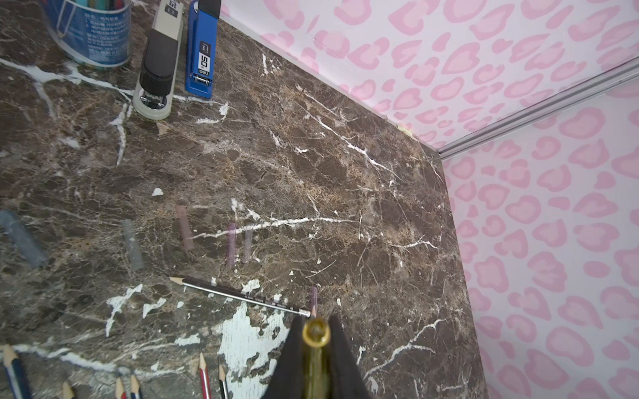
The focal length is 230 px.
### Distance of the yellow cap at column 316, row 336 from the lens? Reply in plain English.
Measured from the camera, the yellow cap at column 316, row 336 is 3.1in away.

### Distance of the spot at column 374, row 24 from the lens? Reply in plain English.
Measured from the camera, the spot at column 374, row 24 is 16.6in away.

### Distance of the spot at column 557, row 279 from the lens? Reply in plain English.
Measured from the camera, the spot at column 557, row 279 is 22.1in away.

